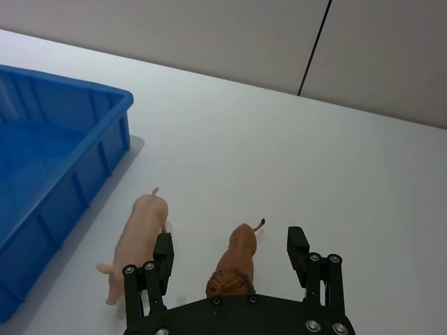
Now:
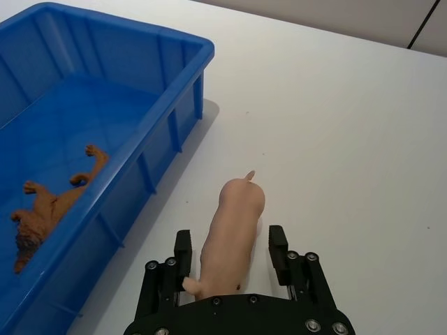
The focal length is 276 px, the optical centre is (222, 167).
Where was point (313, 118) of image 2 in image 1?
[219, 146]
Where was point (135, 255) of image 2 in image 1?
[71, 255]
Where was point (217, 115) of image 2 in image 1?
[142, 147]
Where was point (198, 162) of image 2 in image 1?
[125, 183]
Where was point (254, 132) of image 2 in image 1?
[172, 158]
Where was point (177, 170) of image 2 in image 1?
[108, 190]
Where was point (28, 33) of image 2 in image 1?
out of view
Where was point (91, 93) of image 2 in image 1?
[34, 135]
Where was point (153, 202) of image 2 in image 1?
[87, 215]
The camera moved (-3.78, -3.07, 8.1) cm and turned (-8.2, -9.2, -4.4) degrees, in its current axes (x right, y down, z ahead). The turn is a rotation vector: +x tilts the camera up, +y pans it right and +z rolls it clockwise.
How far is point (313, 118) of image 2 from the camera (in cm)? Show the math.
Same point in image 1: (219, 146)
Lens distortion: small
Corrected for the turn = (219, 146) rotated by (8.2, 9.2, 4.4) degrees = (267, 107)
Disparity in x = 267 − 313 = -46 px
Pixels from centre = 267 − 222 = 45 px
Depth = (focal length × move right − pixels from centre × move ahead) ÷ disparity = (276 × (-3.78) − 45 × 8.1) ÷ (-46) = (-1043.28 − 364.5) ÷ (-46) = -1407.78 ÷ (-46) = 30.6 cm
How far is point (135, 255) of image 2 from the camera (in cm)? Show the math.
Same point in image 1: (71, 255)
Lens distortion: small
Corrected for the turn = (71, 255) rotated by (8.2, 9.2, 4.4) degrees = (124, 200)
Disparity in y = 200 − 255 = -55 px
Pixels from centre = 200 − 167 = 33 px
Depth = (focal length × move down − pixels from centre × move ahead) ÷ disparity = (276 × (-3.07) − 33 × 8.1) ÷ (-55) = (-847.32 − 267.3) ÷ (-55) = -1114.62 ÷ (-55) = 20.3 cm
